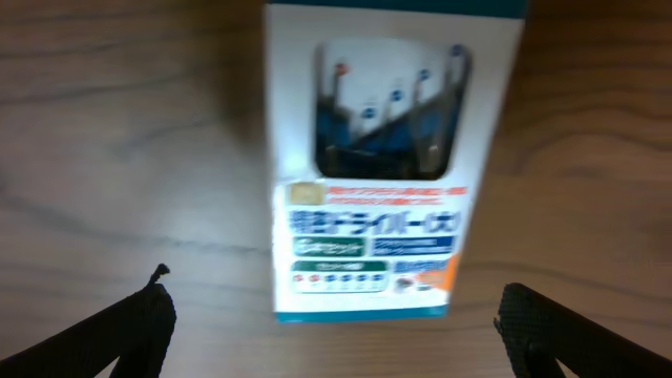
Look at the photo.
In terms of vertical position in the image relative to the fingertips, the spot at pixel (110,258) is further up.
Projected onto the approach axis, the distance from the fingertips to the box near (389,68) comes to 5.3cm.
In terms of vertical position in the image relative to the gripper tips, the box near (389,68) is further up.
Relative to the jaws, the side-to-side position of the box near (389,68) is 1.9cm to the right.
